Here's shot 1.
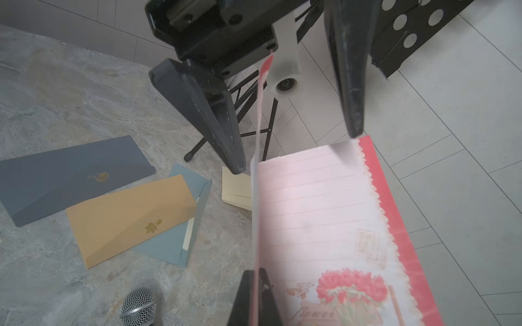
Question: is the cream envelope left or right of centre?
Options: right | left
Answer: left

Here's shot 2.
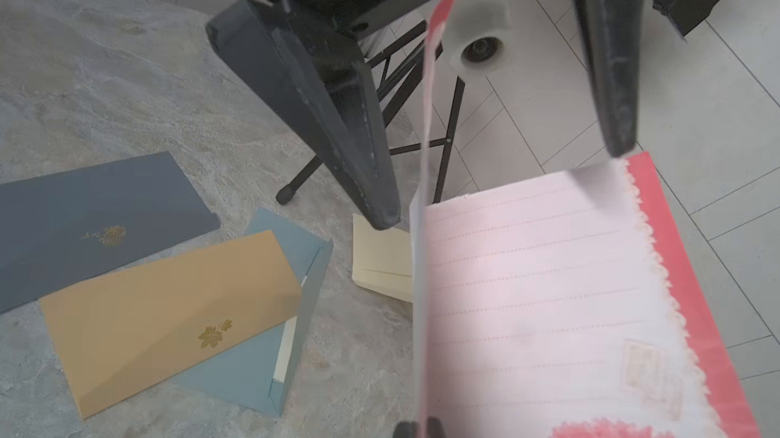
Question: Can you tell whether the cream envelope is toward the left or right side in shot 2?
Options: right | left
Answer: left

